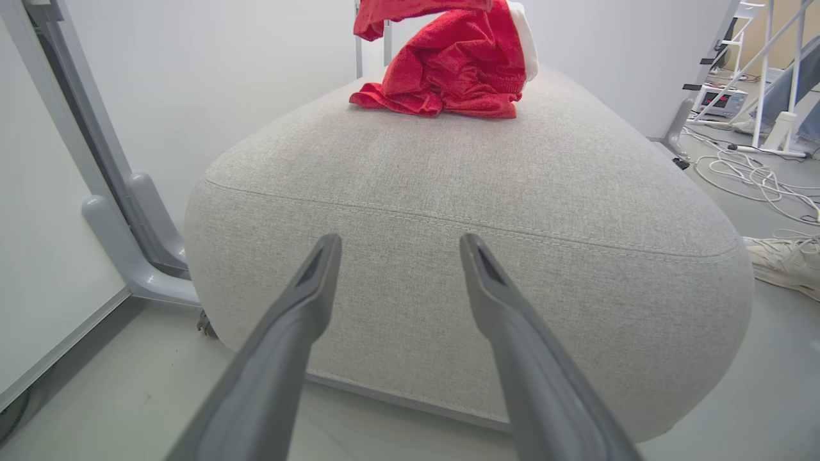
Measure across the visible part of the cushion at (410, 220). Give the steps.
Actual size ~ 49.7 cm
Opposite edges: (208, 170), (750, 305)
Apparent size = sqrt((750 - 208)**2 + (305 - 170)**2) = 559 px
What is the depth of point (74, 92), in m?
0.40
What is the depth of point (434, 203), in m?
0.26
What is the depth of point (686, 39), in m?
1.06
